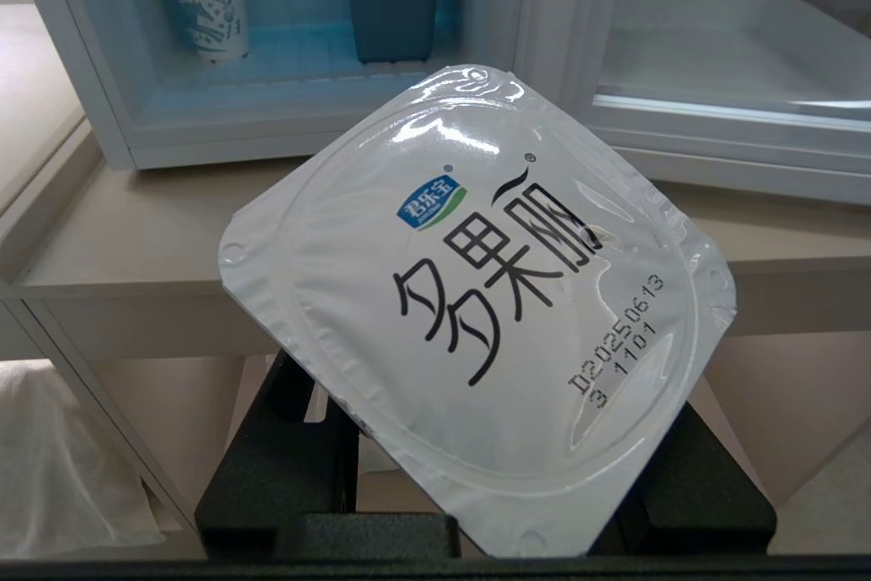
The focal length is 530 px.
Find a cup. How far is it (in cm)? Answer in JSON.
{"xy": [219, 38], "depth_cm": 52.0}
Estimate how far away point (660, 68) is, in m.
0.65
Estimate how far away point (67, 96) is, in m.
0.61
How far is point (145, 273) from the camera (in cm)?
39.7
